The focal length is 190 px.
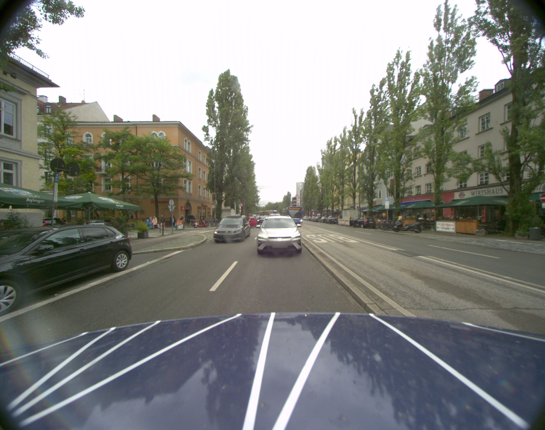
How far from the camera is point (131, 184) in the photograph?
104 feet

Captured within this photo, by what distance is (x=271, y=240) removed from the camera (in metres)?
6.91

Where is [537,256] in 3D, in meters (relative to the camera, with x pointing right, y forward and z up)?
(11.06, 8.01, -1.64)

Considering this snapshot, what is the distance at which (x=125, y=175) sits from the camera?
31534 mm

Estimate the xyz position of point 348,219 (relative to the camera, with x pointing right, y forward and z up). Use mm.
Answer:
(11426, 29032, -366)

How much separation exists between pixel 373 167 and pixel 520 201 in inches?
614

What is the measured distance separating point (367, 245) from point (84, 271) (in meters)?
10.2

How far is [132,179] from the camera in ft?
104

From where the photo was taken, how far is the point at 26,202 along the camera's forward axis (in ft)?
23.2

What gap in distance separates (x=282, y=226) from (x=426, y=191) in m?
29.6

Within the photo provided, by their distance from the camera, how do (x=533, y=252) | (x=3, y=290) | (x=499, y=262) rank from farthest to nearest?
(x=533, y=252)
(x=499, y=262)
(x=3, y=290)

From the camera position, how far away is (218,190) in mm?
34431

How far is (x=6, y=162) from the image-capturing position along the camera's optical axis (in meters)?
11.5

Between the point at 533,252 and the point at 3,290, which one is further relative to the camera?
the point at 533,252

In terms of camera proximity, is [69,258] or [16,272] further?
[69,258]

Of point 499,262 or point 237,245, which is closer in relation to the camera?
point 499,262

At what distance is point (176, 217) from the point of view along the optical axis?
31325 mm

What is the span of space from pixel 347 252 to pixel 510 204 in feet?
47.2

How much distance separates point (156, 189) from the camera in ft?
82.3

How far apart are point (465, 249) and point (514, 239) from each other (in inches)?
261

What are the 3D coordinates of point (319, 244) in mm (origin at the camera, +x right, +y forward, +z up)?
(2454, 10171, -1434)

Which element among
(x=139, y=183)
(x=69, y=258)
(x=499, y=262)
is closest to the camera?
(x=69, y=258)

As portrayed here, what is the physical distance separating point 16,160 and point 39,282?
1500 cm
